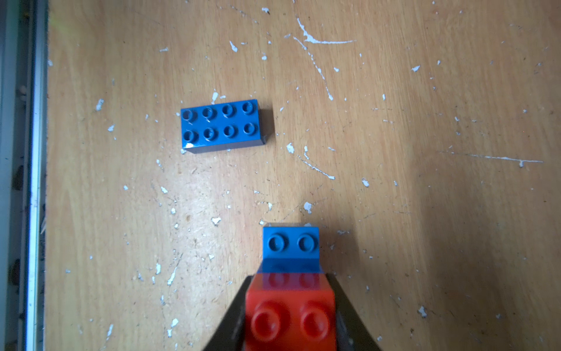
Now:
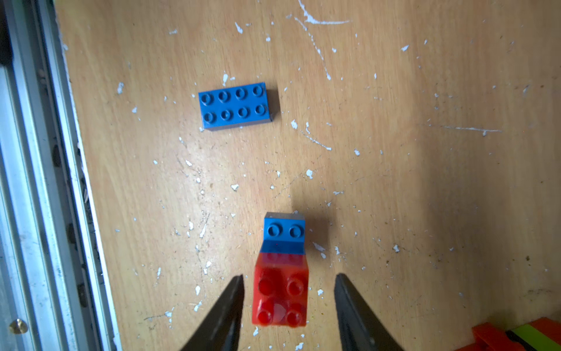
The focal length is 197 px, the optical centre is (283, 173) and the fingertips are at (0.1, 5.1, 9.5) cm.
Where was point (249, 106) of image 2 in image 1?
[237, 124]
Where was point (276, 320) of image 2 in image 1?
out of view
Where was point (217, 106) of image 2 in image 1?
[200, 123]
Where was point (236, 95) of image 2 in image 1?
[223, 112]
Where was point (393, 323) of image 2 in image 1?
out of view
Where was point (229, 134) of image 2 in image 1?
[214, 157]
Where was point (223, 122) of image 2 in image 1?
[205, 142]
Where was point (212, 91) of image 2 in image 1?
[196, 107]
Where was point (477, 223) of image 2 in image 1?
[528, 280]
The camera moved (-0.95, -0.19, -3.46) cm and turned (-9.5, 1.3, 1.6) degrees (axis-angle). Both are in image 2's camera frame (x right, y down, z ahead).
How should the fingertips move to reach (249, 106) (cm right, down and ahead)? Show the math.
Match in image 1: (237, 124)
Lens distortion: small
Corrected for the turn = (237, 124) rotated by (9.5, -1.3, -1.6) degrees = (228, 89)
Disparity in x = 228 - 249 = -21 px
Pixels from centre = 228 - 283 = -55 px
Depth = (focal length × move right - pixels from centre × move ahead) / disparity = (197 × (-0.95) - (-55) × (-3.46)) / (-21) = (-187.15 - 190.3) / (-21) = -377.45 / (-21) = 18.0 cm
Right of the camera ≈ -3.2 cm
Down from the camera ≈ -5.8 cm
From the fingertips = (right, down, depth) - fingertips = (-3.2, -5.8, 18.0) - (0.1, 5.1, 9.5) = (-3.3, -10.9, 8.5) cm
Between the fingers? no
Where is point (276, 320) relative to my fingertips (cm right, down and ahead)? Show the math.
Match in image 1: out of view, so can't triangulate
Depth ≈ 10.8 cm
Right of the camera ≈ -0.4 cm
Down from the camera ≈ 7.5 cm
From the fingertips = (right, down, depth) - fingertips = (-0.4, 7.5, 10.8) - (0.1, 5.1, 9.5) = (-0.5, 2.4, 1.3) cm
Between the fingers? no
